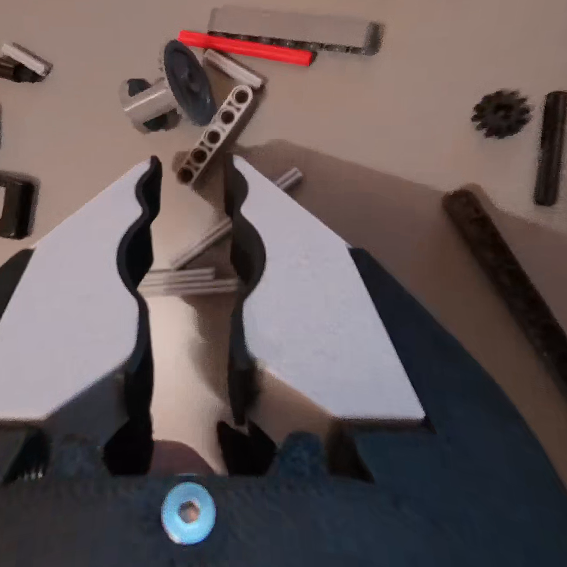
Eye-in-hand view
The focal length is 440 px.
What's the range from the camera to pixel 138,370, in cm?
7.1
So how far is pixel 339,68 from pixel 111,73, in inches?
3.3
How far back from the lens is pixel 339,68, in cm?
14.1
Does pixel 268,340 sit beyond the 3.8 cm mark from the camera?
yes
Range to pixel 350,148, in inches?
5.7
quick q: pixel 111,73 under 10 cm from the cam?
no
